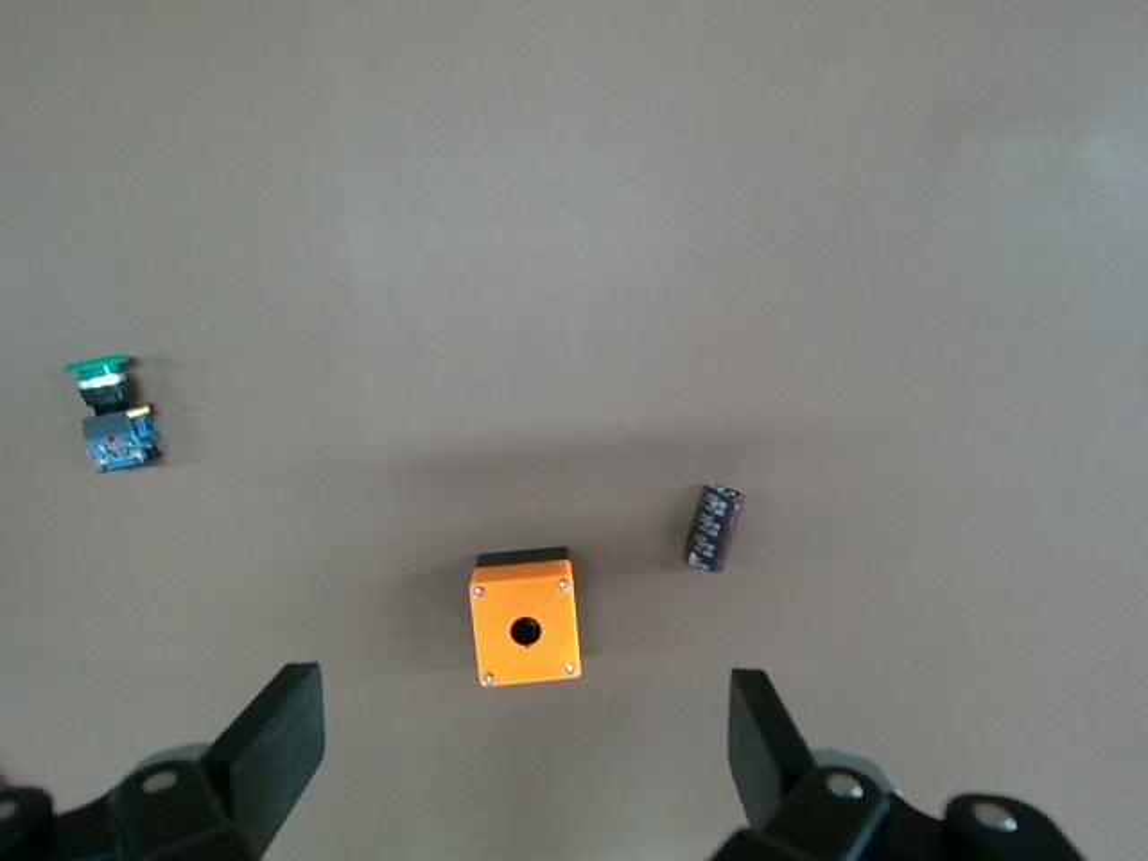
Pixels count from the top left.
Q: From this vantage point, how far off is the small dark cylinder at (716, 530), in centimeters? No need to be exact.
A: about 52 centimeters
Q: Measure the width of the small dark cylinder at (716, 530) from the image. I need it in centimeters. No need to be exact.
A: about 3 centimeters
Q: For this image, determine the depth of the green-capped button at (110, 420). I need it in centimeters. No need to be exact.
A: about 48 centimeters
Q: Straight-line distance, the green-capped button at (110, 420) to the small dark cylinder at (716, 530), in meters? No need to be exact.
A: about 0.44 meters
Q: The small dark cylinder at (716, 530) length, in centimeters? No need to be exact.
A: about 7 centimeters
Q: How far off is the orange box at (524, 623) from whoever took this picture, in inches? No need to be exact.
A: about 20 inches
